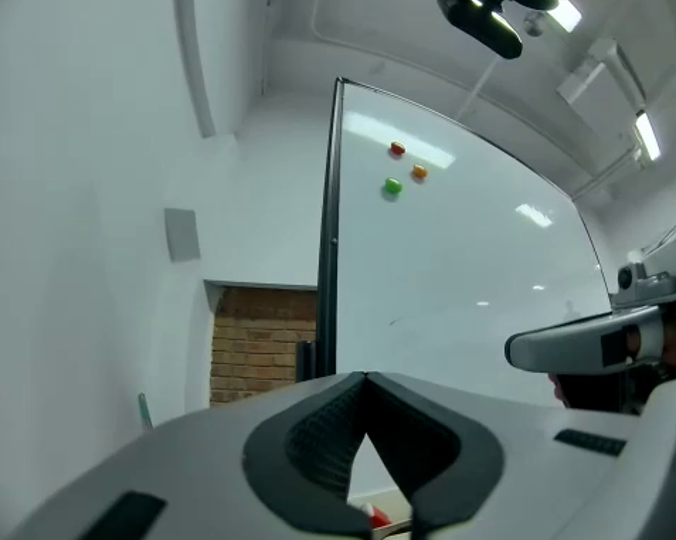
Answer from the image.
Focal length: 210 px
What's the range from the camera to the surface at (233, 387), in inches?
The camera is 33.3 inches from the surface at (233, 387).
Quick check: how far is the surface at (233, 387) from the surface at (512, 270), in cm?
Close to 108.2 centimetres.
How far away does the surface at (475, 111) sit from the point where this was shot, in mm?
Roughly 1491 millimetres.
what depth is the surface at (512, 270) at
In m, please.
Its depth is about 0.316 metres.
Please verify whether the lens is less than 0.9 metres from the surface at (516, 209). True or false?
true
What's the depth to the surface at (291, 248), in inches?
That's 39.8 inches.
